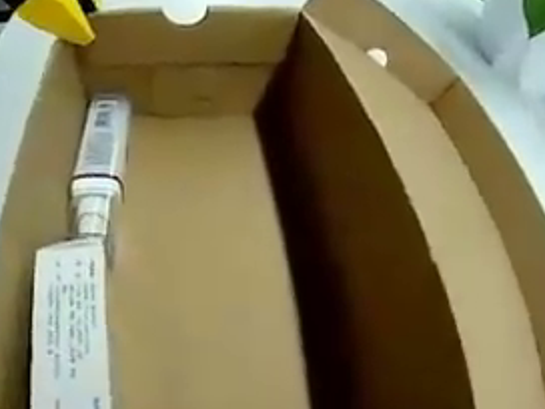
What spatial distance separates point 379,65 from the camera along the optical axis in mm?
299

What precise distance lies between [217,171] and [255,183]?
0.026 m

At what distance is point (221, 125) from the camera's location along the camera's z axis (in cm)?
30.4

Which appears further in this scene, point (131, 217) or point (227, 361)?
point (131, 217)

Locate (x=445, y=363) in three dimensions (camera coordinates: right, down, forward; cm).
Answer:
(6.4, 5.1, 13.2)

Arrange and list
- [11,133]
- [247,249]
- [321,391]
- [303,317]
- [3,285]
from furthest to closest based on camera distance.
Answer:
[11,133] → [247,249] → [303,317] → [321,391] → [3,285]

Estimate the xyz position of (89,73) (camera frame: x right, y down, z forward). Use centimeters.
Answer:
(-11.6, -9.1, 25.4)

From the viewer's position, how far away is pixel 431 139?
0.274 meters

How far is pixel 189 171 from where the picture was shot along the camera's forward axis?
26.8 cm

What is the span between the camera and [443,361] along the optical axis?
0.133 m

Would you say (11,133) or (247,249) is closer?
(247,249)

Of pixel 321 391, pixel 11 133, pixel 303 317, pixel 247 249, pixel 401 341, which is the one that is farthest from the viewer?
pixel 11 133

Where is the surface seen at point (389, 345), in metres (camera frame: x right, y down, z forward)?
(0.051, 0.055, 0.164)

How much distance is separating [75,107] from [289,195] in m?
0.145

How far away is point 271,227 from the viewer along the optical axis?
251 mm

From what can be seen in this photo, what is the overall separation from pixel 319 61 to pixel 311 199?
0.081 meters

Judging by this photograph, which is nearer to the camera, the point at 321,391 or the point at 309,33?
the point at 321,391

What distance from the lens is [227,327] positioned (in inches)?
8.07

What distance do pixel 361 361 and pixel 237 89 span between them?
19.8cm

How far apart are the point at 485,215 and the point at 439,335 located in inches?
6.80

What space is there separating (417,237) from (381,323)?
0.041 m

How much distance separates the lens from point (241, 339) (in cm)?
20.3

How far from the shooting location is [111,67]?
0.256 meters
